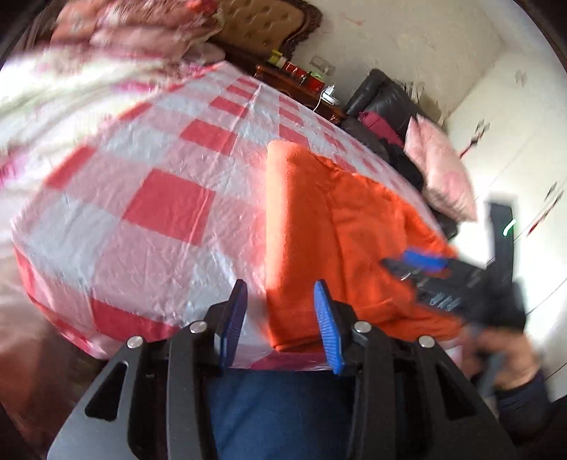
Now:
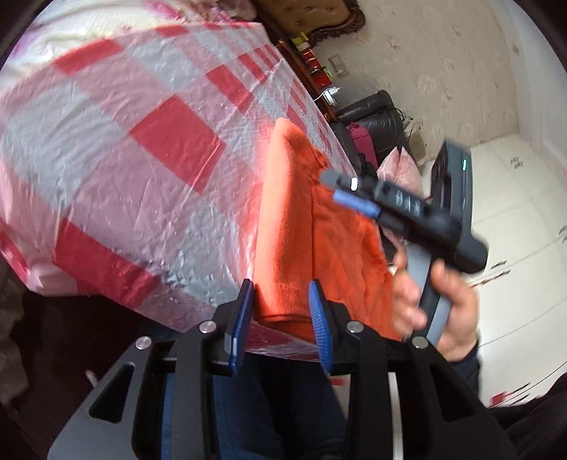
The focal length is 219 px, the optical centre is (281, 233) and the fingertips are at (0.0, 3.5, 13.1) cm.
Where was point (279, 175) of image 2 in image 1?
[276, 199]
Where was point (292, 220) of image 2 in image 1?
[299, 239]
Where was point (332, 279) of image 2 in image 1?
[371, 281]
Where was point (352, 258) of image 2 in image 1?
[393, 251]
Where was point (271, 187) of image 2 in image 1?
[271, 214]
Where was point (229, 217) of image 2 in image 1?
[234, 257]
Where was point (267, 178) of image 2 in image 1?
[267, 206]
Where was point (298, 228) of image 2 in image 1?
[312, 244]
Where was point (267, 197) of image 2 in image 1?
[269, 224]
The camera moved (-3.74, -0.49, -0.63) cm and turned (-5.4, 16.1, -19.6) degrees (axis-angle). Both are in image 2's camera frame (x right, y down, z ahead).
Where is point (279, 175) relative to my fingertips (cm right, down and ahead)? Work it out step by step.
In image 1: (276, 199)
Lens distortion: small
With the camera's turn undone = (276, 199) rotated by (5.4, -16.1, 19.6) degrees = (229, 165)
Parallax in x = 229 − 279 = -50 px
Pixels from centre = 229 − 281 = -52 px
Depth = (focal length × move right − pixels from centre × move ahead) / parallax = (219 × (-3.74) − (-52) × (-0.63)) / (-50) = (-819.06 − 32.76) / (-50) = -851.82 / (-50) = 17.0 cm
Right of the camera = (x − centre x) × depth / focal length = (279 − 281) × 17.0 / 219 = -0.2 cm
Down from the camera = (y − centre y) × depth / focal length = (175 − 233) × 17.0 / 219 = -4.5 cm
Offset = (right, down, depth) − fingertips = (-0.2, -4.5, 17.0) − (0.0, 3.5, 13.1) = (-0.2, -8.0, 3.9) cm
Between the fingers? no
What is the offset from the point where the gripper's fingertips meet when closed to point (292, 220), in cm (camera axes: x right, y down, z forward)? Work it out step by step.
In image 1: (299, 239)
Lens distortion: small
With the camera's turn undone = (299, 239) rotated by (5.4, -16.1, 19.6) degrees = (238, 214)
Parallax in x = 238 − 292 = -54 px
Pixels from centre = 238 − 281 = -43 px
Depth = (focal length × move right − pixels from centre × move ahead) / parallax = (219 × (-3.74) − (-43) × (-0.63)) / (-54) = (-819.06 − 27.09) / (-54) = -846.15 / (-54) = 15.7 cm
Right of the camera = (x − centre x) × depth / focal length = (292 − 281) × 15.7 / 219 = 0.8 cm
Down from the camera = (y − centre y) × depth / focal length = (220 − 233) × 15.7 / 219 = -0.9 cm
Offset = (right, down, depth) − fingertips = (0.8, -0.9, 15.7) − (0.0, 3.5, 13.1) = (0.8, -4.4, 2.6) cm
Between the fingers? no
